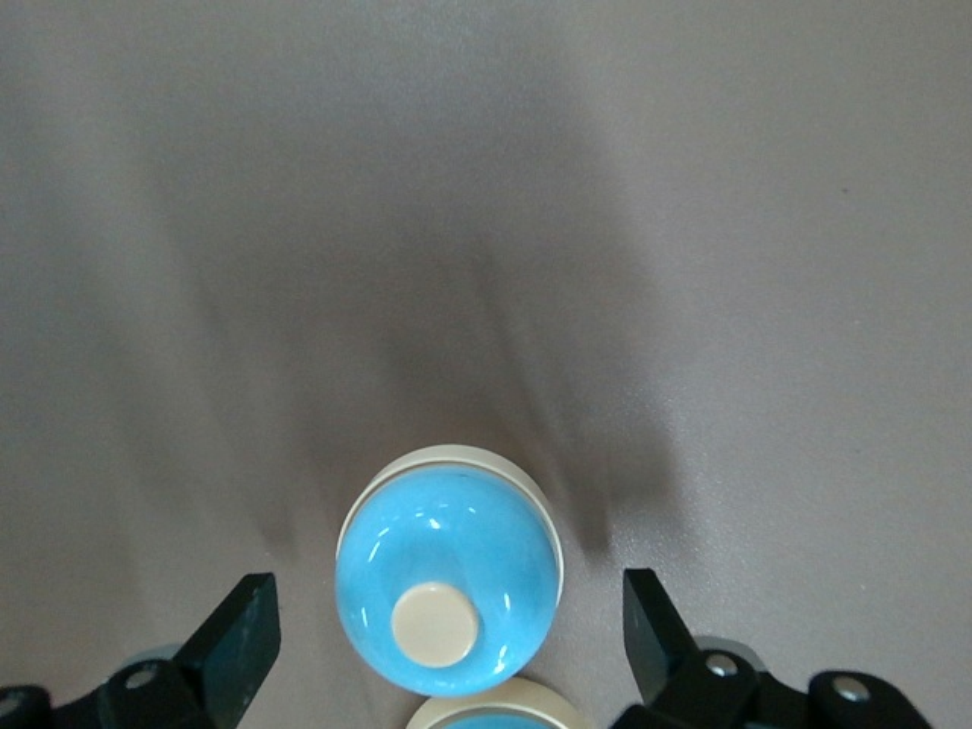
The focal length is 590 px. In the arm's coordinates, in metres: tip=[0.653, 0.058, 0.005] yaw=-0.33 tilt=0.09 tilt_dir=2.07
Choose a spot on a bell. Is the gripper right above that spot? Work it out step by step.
Bell: pixel (448, 577)
Going straight down, the gripper lands at: (450, 580)
Error right in the picture ≈ 0.003 m
Error up in the picture ≈ 0.013 m
Picture right, in the arm's axes = (cos(yaw), sin(yaw)) = (cos(-0.33), sin(-0.33)) = (0.946, -0.324)
Picture up, in the arm's axes = (-sin(yaw), cos(yaw)) = (0.324, 0.946)
Move = error right · picture right + error up · picture up = 0.003 · (0.946, -0.324) + 0.013 · (0.324, 0.946) = (0.007, 0.011) m
New position = tip + move = (0.653, 0.058) + (0.007, 0.011) = (0.660, 0.069) m
Distance to move = √(0.007² + 0.011²) = 0.013 m
Lined up (within 0.02 m)? 0.013 < 0.02, so yes
